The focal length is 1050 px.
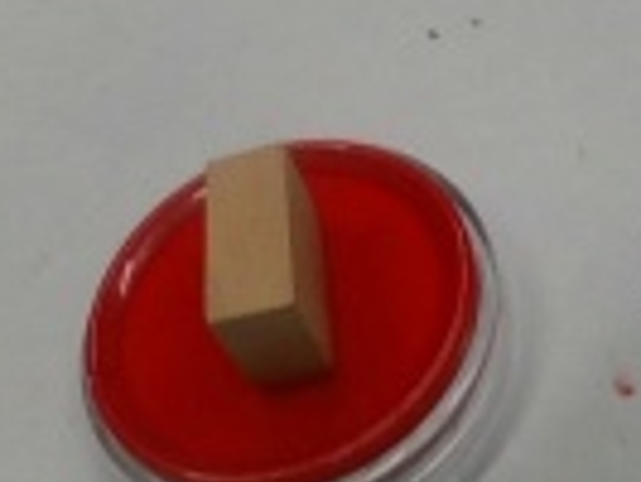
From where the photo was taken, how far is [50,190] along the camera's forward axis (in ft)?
0.831

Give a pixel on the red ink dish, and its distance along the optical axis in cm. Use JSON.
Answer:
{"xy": [407, 373], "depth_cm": 17.7}

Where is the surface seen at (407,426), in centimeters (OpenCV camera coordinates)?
(1.3, 3.0, 17.2)

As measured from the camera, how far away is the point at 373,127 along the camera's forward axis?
232mm

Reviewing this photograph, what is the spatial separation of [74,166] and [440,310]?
0.374 feet

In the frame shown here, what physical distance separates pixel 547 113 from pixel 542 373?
0.060m

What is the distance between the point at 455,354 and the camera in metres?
0.177

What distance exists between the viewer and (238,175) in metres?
0.182

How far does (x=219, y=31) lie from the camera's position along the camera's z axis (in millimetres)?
269

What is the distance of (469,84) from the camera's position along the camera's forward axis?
23.0 centimetres

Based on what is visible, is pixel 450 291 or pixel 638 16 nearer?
pixel 450 291

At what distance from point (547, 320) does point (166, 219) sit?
0.255ft

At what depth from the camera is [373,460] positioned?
172 millimetres

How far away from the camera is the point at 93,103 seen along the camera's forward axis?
0.268 meters

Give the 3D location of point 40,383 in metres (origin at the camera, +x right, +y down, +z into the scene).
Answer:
(-0.060, 0.030, 0.218)

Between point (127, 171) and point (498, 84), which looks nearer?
point (498, 84)

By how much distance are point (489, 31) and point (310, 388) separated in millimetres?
101

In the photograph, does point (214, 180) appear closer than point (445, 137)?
Yes
